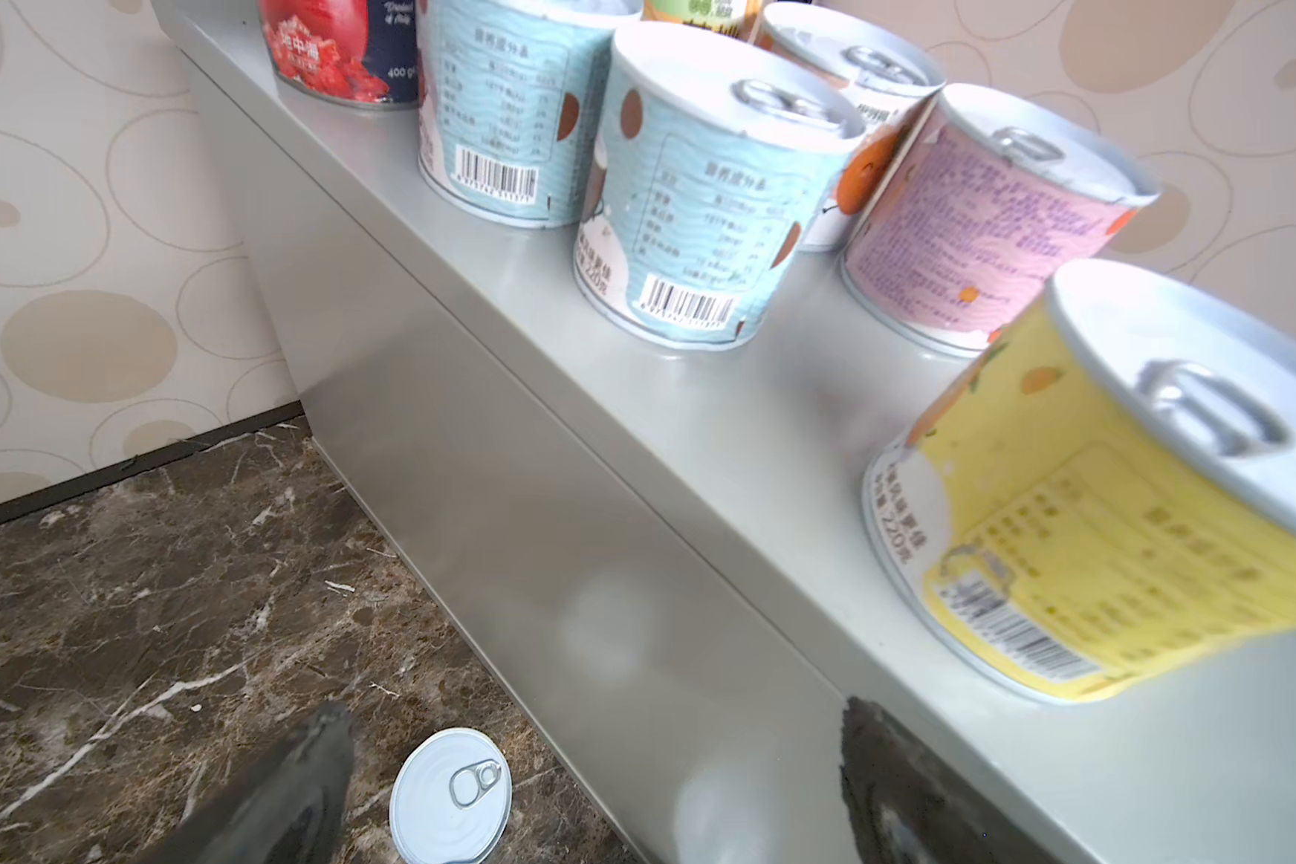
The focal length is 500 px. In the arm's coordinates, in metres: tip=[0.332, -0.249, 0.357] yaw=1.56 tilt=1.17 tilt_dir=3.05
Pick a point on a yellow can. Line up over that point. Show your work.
Yellow can: at (1092, 503)
Spot straight below the gripper: (498, 850)
Offset right in the image ≈ 0.085 m
Offset up in the image ≈ 0.029 m
Image right, in the arm's axes = (cos(yaw), sin(yaw)) = (cos(1.56), sin(1.56)) = (0.011, 1.000)
Image up, in the arm's axes = (-sin(yaw), cos(yaw)) = (-1.000, 0.011)
Move = offset right × image right + offset up × image up = 0.085 × (0.011, 1.000) + 0.029 × (-1.000, 0.011) = (-0.028, 0.085) m
New position = tip + move = (0.332, -0.249) + (-0.028, 0.085) = (0.304, -0.164) m
Distance to move = √((-0.028)² + 0.085²) = 0.089 m
Lined up to begin with (within 0.02 m)? 0.089 ≥ 0.02, so no
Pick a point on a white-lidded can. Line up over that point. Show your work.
White-lidded can: at (730, 134)
Spot straight below the gripper: (498, 850)
Offset right in the image ≈ 0.023 m
Offset up in the image ≈ 0.112 m
Image right, in the arm's axes = (cos(yaw), sin(yaw)) = (cos(1.56), sin(1.56)) = (0.011, 1.000)
Image up, in the arm's axes = (-sin(yaw), cos(yaw)) = (-1.000, 0.011)
Move = offset right × image right + offset up × image up = 0.023 × (0.011, 1.000) + 0.112 × (-1.000, 0.011) = (-0.112, 0.024) m
New position = tip + move = (0.332, -0.249) + (-0.112, 0.024) = (0.220, -0.225) m
Distance to move = √((-0.112)² + 0.024²) = 0.115 m
Lined up to begin with (within 0.02 m)? 0.115 ≥ 0.02, so no
